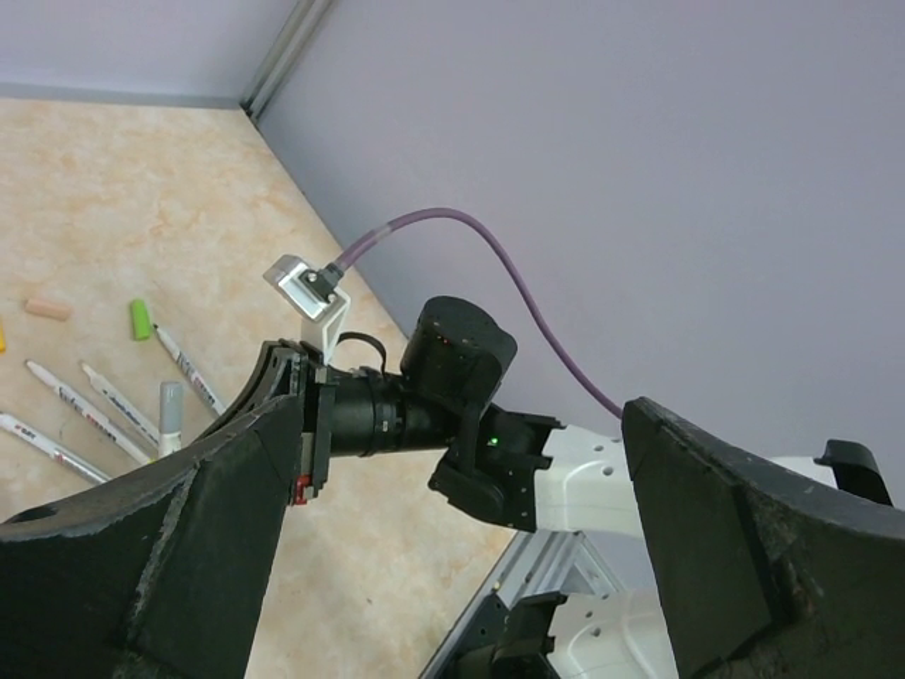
Give the horizontal offset in the image from the fingertips to the pen at (71,396). Reply in plain English.
I'd say 0.315 meters left.
fingertips to the pen at (71,396), forward component along the gripper's pointing direction only? Reply in plain English.
0.164 meters.
